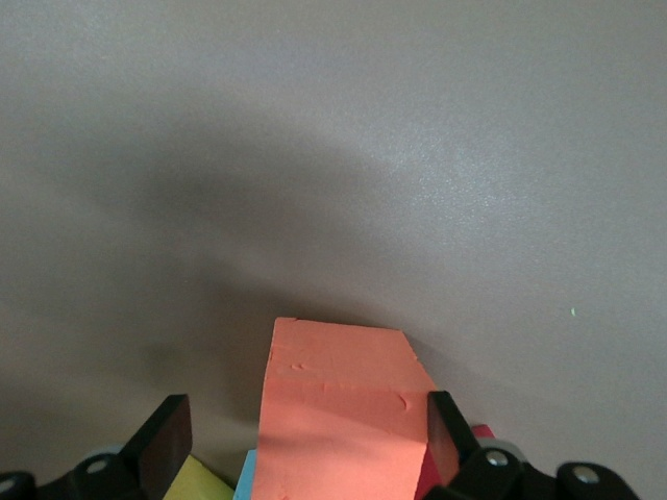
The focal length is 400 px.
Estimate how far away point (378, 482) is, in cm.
14.2
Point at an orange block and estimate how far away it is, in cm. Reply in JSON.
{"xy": [344, 416], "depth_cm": 13.8}
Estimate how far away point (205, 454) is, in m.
0.210
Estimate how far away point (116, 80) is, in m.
0.173
